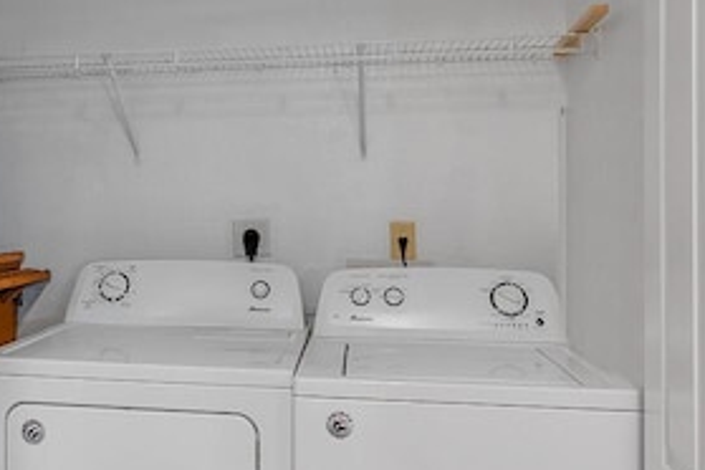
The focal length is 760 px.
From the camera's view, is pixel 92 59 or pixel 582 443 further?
pixel 92 59

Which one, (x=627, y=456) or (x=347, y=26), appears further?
(x=347, y=26)

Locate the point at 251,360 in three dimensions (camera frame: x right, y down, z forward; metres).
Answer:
(-0.25, 0.30, 1.82)

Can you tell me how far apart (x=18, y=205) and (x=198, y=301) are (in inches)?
32.6

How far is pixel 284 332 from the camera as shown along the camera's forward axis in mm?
2302

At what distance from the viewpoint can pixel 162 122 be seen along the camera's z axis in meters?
2.57

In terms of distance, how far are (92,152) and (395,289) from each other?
3.83ft

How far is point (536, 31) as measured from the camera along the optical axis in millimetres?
2543

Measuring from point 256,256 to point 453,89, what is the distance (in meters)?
0.85

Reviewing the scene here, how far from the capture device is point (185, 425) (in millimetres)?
1708

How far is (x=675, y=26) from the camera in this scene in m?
1.38

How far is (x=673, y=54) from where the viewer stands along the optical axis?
4.62 ft

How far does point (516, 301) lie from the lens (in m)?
2.33

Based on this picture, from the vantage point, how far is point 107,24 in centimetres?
258

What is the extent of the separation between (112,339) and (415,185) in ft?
3.67

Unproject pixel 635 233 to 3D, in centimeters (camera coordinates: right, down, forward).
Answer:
(60, -1, 179)

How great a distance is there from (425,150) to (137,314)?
1084 mm

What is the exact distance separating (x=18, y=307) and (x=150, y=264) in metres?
0.54

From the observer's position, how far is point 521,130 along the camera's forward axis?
8.41ft

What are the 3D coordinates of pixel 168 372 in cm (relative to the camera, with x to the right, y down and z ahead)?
(-43, 32, 171)

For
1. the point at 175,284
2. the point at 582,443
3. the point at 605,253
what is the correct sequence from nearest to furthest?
the point at 582,443 → the point at 605,253 → the point at 175,284

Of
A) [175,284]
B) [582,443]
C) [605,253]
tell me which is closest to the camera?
[582,443]
